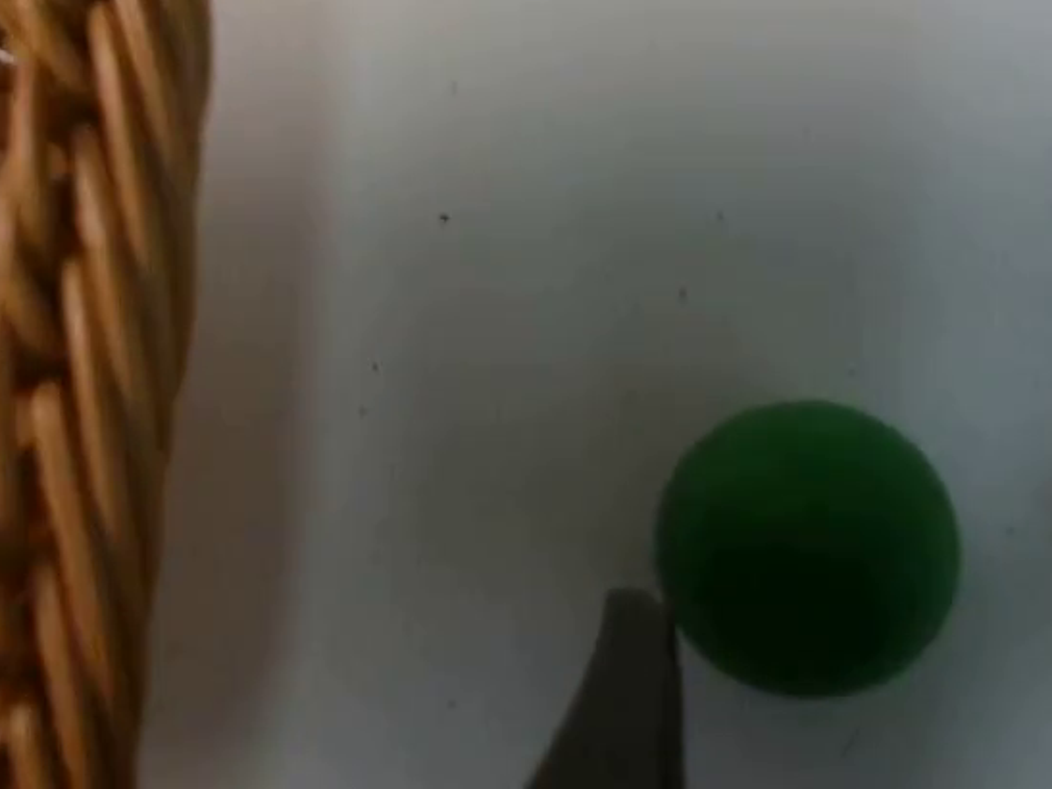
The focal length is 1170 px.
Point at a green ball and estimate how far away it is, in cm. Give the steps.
Pixel: (806, 537)
Edges: (656, 549), (958, 549)
Size in pixels = 958 − 656 = 302 px
True size ≈ 4.3 cm
Depth = focal length × true size ÷ size in pixels = 1170 × 4.3 ÷ 302 = 16.7 cm
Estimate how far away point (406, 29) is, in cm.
21.1
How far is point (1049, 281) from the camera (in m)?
0.191
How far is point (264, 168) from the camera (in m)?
0.212
